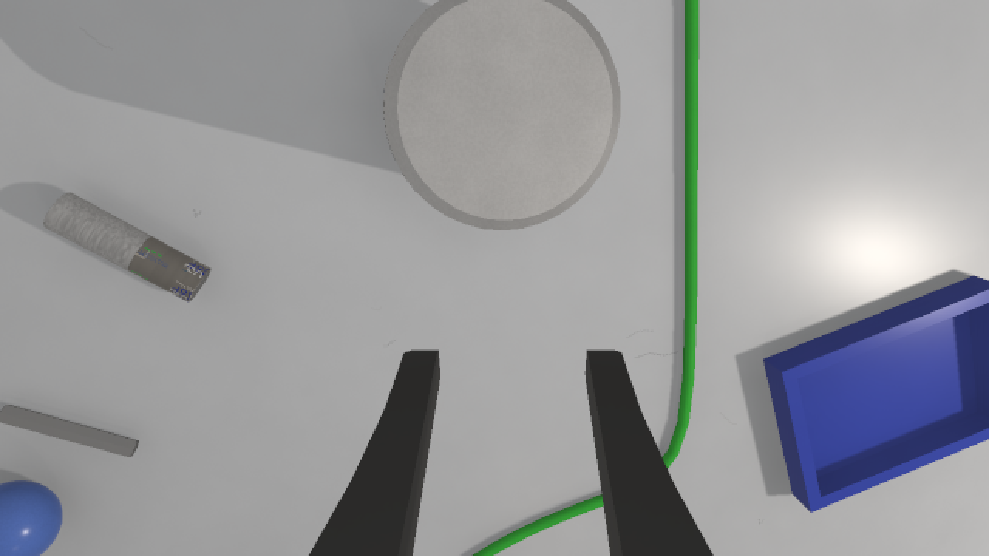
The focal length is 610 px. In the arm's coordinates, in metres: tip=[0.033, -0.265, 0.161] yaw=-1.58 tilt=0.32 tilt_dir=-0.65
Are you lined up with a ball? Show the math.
Ball: pixel (28, 518)
Going straight down, the gripper lands at: (436, 197)
Offset right in the image ~ -0.193 m
Offset up in the image ~ -0.135 m
Image right, in the arm's axes = (cos(yaw), sin(yaw)) = (cos(-1.58), sin(-1.58)) = (-0.009, -1.000)
Image up, in the arm's axes = (-sin(yaw), cos(yaw)) = (1.000, -0.009)
Move = offset right * image right + offset up * image up = -0.193 * (-0.009, -1.000) + (-0.135) * (1.000, -0.009) = (-0.133, 0.194) m
Target = tip + move = (0.033, -0.265) + (-0.133, 0.194) = (-0.100, -0.071) m
Distance to move = sqrt((-0.133)**2 + 0.194**2) = 0.235 m
Lined up (within 0.02 m)? 0.235 >= 0.02, so no
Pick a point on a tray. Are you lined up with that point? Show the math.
Tray: pixel (884, 394)
Going straight down, the gripper lands at: (436, 197)
Offset right in the image ~ 0.266 m
Offset up in the image ~ -0.129 m
Image right, in the arm's axes = (cos(yaw), sin(yaw)) = (cos(-1.58), sin(-1.58)) = (-0.009, -1.000)
Image up, in the arm's axes = (-sin(yaw), cos(yaw)) = (1.000, -0.009)
Move = offset right * image right + offset up * image up = 0.266 * (-0.009, -1.000) + (-0.129) * (1.000, -0.009) = (-0.131, -0.265) m
Target = tip + move = (0.033, -0.265) + (-0.131, -0.265) = (-0.098, -0.530) m
Distance to move = sqrt((-0.131)**2 + (-0.265)**2) = 0.296 m
Lined up (within 0.02 m)? 0.296 >= 0.02, so no
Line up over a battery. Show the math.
Battery: pixel (125, 246)
Going straight down, the gripper lands at: (436, 197)
Offset right in the image ~ -0.136 m
Offset up in the image ~ -0.013 m
Image right, in the arm's axes = (cos(yaw), sin(yaw)) = (cos(-1.58), sin(-1.58)) = (-0.009, -1.000)
Image up, in the arm's axes = (-sin(yaw), cos(yaw)) = (1.000, -0.009)
Move = offset right * image right + offset up * image up = -0.136 * (-0.009, -1.000) + (-0.013) * (1.000, -0.009) = (-0.012, 0.136) m
Target = tip + move = (0.033, -0.265) + (-0.012, 0.136) = (0.021, -0.129) m
Distance to move = sqrt((-0.012)**2 + 0.136**2) = 0.137 m
Lined up before moving (within 0.02 m)? 0.137 >= 0.02, so no
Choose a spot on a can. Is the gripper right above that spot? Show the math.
Can: pixel (501, 108)
Going straight down, the gripper lands at: (436, 197)
Offset right in the image ~ 0.014 m
Offset up in the image ~ 0.043 m
Image right, in the arm's axes = (cos(yaw), sin(yaw)) = (cos(-1.58), sin(-1.58)) = (-0.009, -1.000)
Image up, in the arm's axes = (-sin(yaw), cos(yaw)) = (1.000, -0.009)
Move = offset right * image right + offset up * image up = 0.014 * (-0.009, -1.000) + 0.043 * (1.000, -0.009) = (0.043, -0.014) m
Target = tip + move = (0.033, -0.265) + (0.043, -0.014) = (0.076, -0.279) m
Distance to move = sqrt(0.043**2 + (-0.014)**2) = 0.045 m
Lined up (within 0.02 m)? 0.045 >= 0.02, so no
